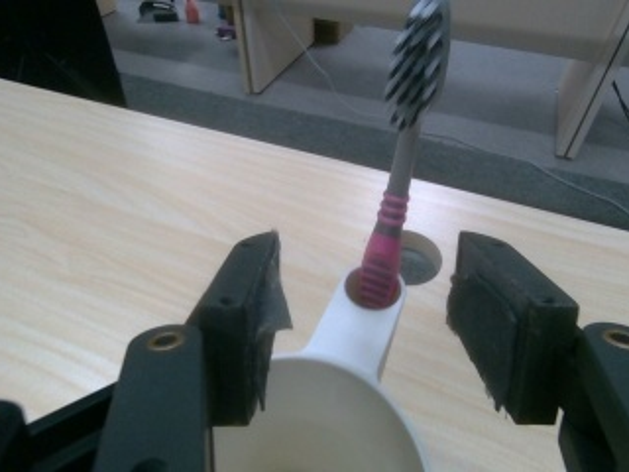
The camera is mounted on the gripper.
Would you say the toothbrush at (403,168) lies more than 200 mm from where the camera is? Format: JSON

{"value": false}

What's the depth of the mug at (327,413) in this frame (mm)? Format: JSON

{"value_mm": 138}

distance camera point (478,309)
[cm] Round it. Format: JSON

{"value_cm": 9}

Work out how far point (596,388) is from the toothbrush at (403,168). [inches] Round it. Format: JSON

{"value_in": 3}

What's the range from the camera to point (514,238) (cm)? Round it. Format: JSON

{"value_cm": 30}

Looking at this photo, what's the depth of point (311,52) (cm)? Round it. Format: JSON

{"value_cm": 198}

